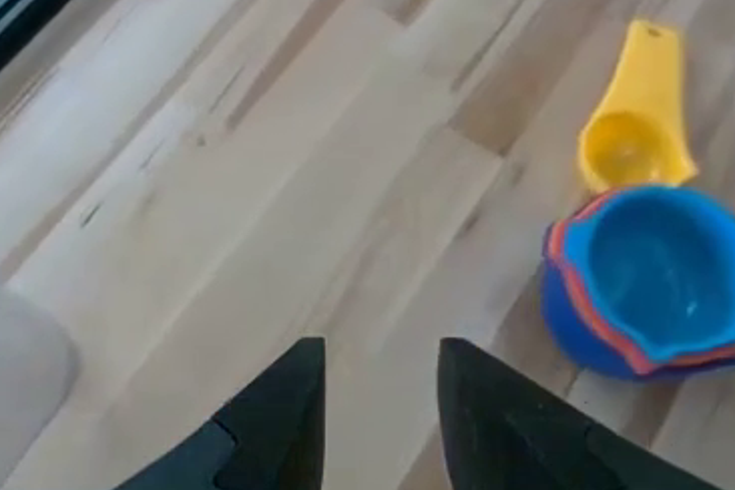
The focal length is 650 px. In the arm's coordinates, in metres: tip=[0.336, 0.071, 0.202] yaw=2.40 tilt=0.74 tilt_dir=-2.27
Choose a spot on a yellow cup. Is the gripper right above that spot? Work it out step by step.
Yellow cup: pixel (633, 143)
Spot straight below the gripper: (370, 467)
Error right in the picture ≈ 0.142 m
Error up in the picture ≈ 0.162 m
Picture right, in the arm's axes = (cos(yaw), sin(yaw)) = (cos(2.40), sin(2.40)) = (-0.737, 0.675)
Picture up, in the arm's axes = (-sin(yaw), cos(yaw)) = (-0.675, -0.737)
Move = error right · picture right + error up · picture up = 0.142 · (-0.737, 0.675) + 0.162 · (-0.675, -0.737) = (-0.214, -0.024) m
Goal = tip + move = (0.336, 0.071) + (-0.214, -0.024) = (0.122, 0.047) m
Length of the move = √((-0.214)² + (-0.024)²) = 0.215 m
Lined up (within 0.02 m)? 0.215 ≥ 0.02, so no
